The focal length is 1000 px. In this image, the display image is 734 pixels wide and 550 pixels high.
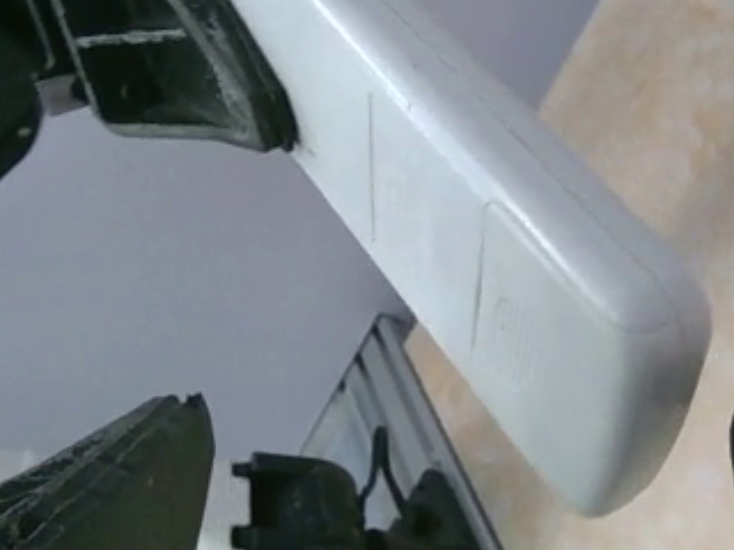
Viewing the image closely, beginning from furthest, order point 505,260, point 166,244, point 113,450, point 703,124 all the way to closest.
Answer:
point 166,244, point 703,124, point 505,260, point 113,450

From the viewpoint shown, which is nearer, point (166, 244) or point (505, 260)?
point (505, 260)

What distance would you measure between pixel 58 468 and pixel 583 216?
72mm

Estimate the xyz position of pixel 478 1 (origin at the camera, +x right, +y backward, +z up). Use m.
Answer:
(0.087, -0.759, 0.211)

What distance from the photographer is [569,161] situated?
0.461 feet

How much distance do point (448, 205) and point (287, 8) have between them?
0.055 metres

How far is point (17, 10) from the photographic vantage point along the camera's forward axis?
13.16 inches

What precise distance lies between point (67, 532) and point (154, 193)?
69.1 cm

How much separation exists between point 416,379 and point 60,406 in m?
0.293

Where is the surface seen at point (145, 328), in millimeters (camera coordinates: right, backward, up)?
(-174, -822, -43)

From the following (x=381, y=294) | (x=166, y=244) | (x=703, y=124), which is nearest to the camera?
(x=703, y=124)

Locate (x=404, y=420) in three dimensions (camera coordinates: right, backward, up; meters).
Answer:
(0.030, -0.745, -0.109)

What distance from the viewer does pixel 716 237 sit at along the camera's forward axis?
0.505m

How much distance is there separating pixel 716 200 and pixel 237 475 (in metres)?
0.295

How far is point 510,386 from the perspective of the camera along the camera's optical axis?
0.155 metres

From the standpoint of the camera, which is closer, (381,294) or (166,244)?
(166,244)

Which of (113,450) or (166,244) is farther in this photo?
(166,244)

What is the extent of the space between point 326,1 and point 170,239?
0.642 meters

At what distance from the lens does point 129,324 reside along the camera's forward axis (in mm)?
818

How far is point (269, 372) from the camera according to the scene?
864 millimetres

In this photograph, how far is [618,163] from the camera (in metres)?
0.615

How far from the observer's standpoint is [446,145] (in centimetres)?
14.6

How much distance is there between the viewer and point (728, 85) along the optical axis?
539mm
